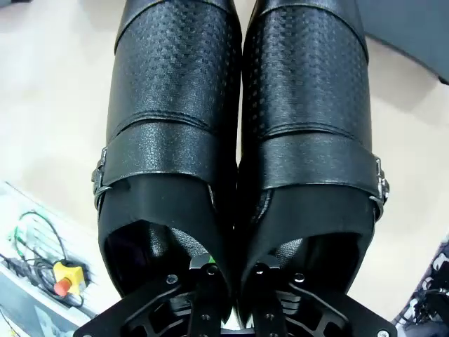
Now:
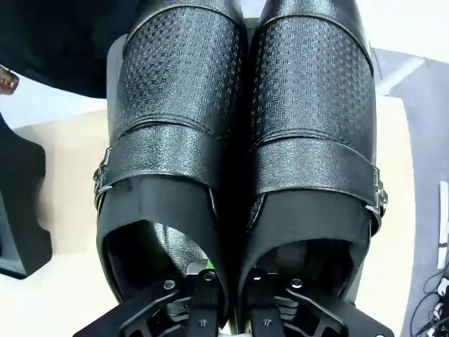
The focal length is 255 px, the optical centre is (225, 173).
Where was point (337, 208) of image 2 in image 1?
moved
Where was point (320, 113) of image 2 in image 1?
moved
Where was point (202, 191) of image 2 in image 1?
moved
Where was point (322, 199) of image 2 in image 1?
moved
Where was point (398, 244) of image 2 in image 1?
out of view
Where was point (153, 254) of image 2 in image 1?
moved
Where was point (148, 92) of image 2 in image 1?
moved
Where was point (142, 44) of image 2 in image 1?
moved
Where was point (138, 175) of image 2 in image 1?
moved
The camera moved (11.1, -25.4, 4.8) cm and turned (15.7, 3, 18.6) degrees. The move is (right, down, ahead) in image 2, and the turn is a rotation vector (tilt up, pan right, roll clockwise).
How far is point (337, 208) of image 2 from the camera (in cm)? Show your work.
In image 1: it moved, so can't triangulate
Depth ≈ 8.6 cm
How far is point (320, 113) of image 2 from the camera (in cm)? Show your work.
In image 1: it moved, so can't triangulate
Depth ≈ 9.8 cm
